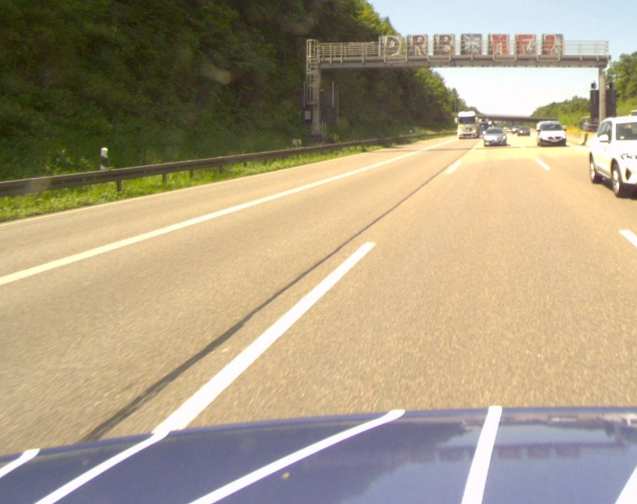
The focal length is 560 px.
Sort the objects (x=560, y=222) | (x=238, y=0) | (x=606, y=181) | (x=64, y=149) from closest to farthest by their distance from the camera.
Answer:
(x=560, y=222) → (x=606, y=181) → (x=64, y=149) → (x=238, y=0)

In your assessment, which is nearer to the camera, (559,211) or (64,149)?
(559,211)

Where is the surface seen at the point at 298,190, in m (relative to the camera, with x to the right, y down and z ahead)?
(-0.45, -1.77, 16.93)

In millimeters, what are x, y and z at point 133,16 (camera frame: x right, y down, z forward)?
(-9682, -12881, 32914)

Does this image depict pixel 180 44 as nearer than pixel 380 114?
Yes

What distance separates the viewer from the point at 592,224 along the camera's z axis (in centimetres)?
828

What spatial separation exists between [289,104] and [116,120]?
73.7 ft

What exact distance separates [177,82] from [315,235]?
88.7 ft

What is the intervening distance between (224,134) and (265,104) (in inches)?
421

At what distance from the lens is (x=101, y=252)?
9.76 metres

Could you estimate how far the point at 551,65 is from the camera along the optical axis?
112ft

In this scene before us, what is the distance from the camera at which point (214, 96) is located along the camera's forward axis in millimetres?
34064

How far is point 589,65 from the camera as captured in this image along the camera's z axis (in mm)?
33257

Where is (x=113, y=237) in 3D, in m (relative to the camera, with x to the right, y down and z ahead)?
(-3.17, -0.36, 10.96)

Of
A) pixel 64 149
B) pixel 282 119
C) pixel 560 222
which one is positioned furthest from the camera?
pixel 282 119

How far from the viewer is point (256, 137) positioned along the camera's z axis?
33.2 metres

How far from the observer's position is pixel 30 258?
9.75 meters

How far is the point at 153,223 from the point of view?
12346mm

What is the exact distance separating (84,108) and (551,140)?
89.3ft

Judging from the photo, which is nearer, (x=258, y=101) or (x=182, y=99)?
(x=182, y=99)

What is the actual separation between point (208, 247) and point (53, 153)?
42.8ft

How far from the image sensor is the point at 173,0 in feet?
125

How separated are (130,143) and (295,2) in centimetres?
2952
